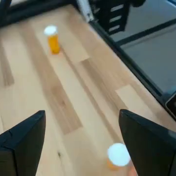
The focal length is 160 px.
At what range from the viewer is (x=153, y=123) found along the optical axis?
86 millimetres

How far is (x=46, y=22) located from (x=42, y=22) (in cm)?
1.2

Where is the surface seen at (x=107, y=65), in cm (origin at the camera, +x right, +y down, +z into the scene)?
(4.0, -4.8, 35.2)

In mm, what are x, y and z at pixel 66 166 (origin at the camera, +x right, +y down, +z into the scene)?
(-34, 122, 242)

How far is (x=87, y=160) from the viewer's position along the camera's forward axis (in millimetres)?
248

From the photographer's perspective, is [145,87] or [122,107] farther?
[145,87]

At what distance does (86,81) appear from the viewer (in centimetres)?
33.0

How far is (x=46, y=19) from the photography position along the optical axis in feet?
1.481

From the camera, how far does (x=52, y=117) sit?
28.5 centimetres

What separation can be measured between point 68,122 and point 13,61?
0.208 metres

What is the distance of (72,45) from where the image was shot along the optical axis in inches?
15.30

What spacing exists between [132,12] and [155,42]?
0.508 m

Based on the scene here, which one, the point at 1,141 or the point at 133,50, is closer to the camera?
the point at 1,141

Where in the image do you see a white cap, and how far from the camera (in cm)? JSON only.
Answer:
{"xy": [118, 154], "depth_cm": 19.5}

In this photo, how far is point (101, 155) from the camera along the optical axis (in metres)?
0.252

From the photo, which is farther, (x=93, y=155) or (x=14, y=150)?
(x=93, y=155)

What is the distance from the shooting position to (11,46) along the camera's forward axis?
1.286 feet

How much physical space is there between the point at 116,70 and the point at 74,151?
18.6 cm
